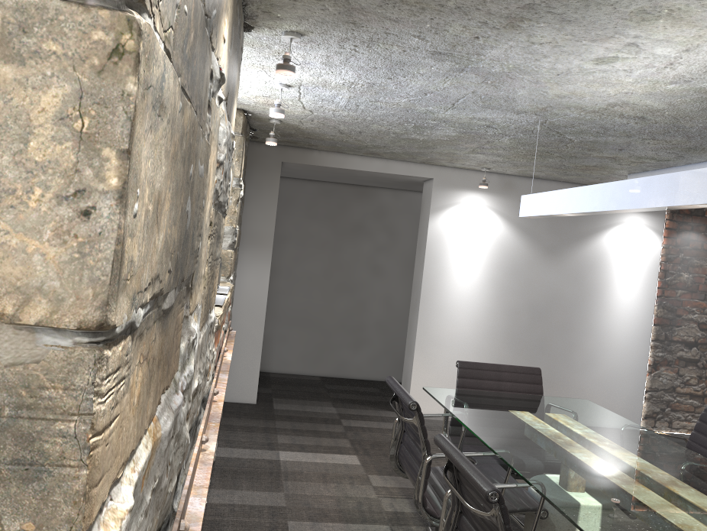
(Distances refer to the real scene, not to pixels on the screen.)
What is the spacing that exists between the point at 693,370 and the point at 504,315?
1.57 meters

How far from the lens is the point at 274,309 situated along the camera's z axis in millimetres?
6974

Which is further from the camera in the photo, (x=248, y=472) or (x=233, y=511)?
(x=248, y=472)

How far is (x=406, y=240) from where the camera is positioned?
23.4 feet

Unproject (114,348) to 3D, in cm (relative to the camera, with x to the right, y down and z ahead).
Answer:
(-22, 8, 61)

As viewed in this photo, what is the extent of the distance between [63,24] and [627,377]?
630cm

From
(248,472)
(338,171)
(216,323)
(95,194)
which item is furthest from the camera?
(338,171)

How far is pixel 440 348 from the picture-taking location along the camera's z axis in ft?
19.1

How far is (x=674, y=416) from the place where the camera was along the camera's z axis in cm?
568

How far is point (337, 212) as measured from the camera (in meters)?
7.03

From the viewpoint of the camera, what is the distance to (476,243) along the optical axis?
584 cm

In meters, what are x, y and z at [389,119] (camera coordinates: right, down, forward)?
(0.21, -0.86, 3.98)

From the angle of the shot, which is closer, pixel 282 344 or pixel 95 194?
pixel 95 194

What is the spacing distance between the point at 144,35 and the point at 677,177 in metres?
2.05

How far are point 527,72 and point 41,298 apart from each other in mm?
2489

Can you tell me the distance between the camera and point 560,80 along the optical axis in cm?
276

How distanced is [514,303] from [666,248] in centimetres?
147

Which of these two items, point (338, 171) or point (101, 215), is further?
point (338, 171)

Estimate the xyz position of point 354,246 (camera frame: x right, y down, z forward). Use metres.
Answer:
(0.01, -0.20, 7.07)

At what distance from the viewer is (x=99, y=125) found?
1.81ft

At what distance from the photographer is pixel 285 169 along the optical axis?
622cm

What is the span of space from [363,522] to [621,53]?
2.47 metres

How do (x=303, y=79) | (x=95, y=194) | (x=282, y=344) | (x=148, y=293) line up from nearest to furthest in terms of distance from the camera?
(x=95, y=194)
(x=148, y=293)
(x=303, y=79)
(x=282, y=344)
